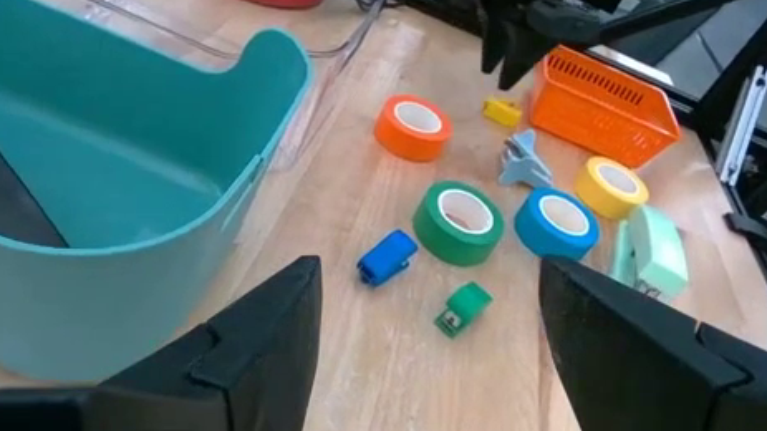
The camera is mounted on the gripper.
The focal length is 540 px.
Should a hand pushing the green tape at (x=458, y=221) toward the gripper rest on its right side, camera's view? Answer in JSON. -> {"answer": "yes"}
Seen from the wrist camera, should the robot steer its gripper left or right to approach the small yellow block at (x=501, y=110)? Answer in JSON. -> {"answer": "right"}
